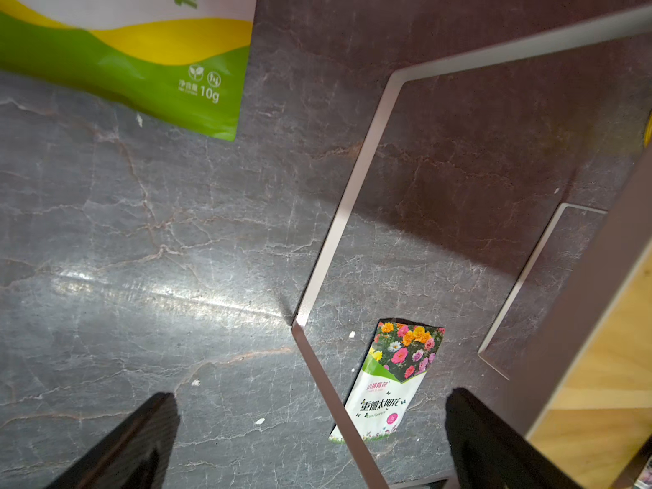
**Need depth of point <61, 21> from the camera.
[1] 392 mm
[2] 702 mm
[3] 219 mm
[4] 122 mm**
[4]

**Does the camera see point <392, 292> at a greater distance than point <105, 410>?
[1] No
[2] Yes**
[2]

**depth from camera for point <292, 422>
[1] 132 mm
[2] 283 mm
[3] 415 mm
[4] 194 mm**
[2]

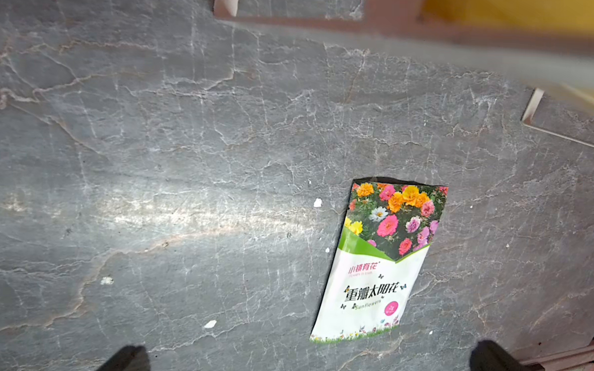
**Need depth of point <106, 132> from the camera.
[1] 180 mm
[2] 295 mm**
[1]

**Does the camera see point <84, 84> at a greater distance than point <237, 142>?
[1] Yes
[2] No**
[2]

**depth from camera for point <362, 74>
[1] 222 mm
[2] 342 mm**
[1]

